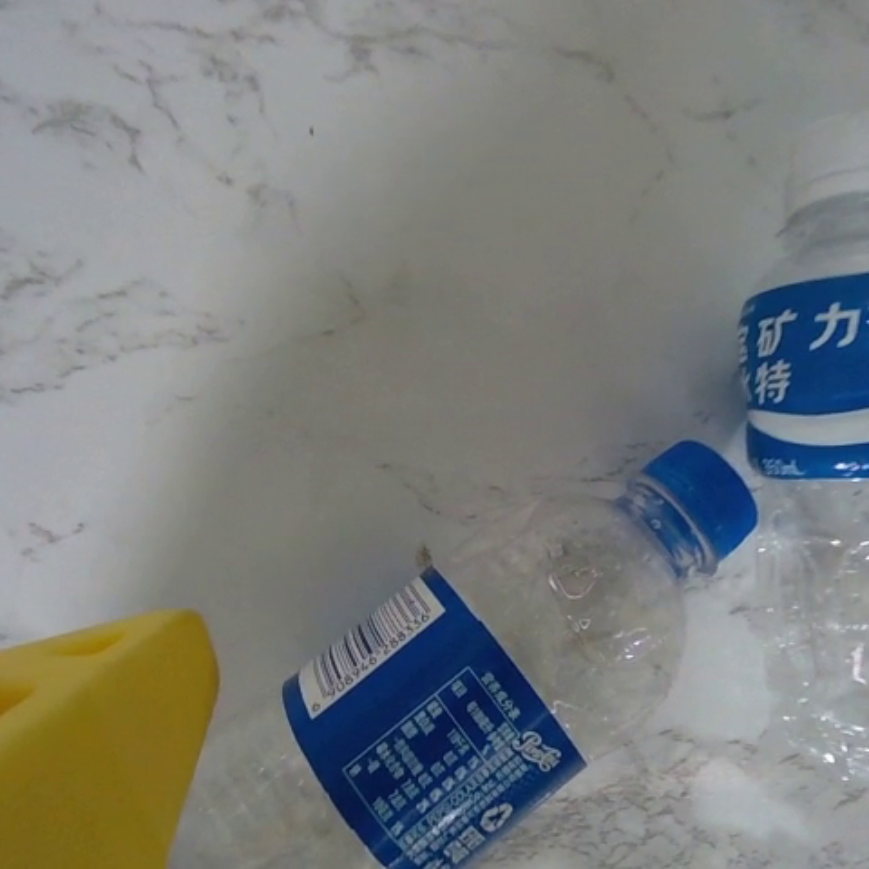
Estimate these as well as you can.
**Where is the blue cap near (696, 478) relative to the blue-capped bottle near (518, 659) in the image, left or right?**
Right.

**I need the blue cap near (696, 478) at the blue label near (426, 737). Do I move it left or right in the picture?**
Left.

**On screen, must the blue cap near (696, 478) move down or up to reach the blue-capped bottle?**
Down.

